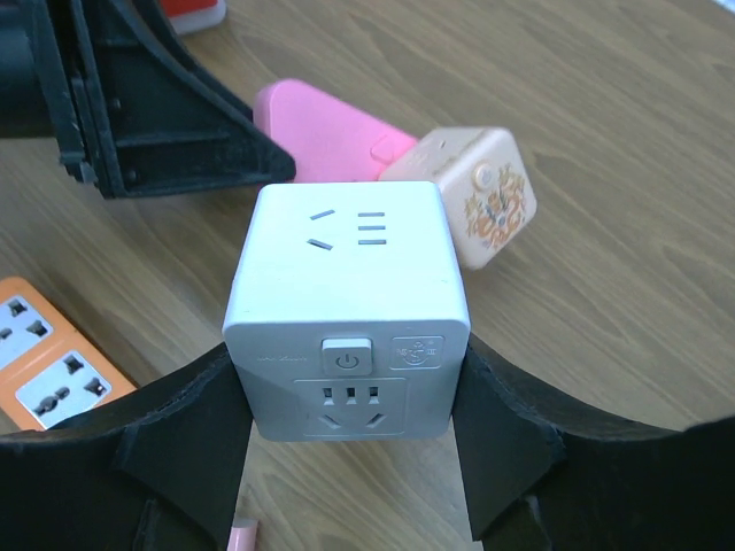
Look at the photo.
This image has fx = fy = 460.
I'm curious how wide the white adapter at (346, 330) is. Answer: 5.7 cm
What distance separates the white adapter at (346, 330) from the camera? Answer: 10.7 cm
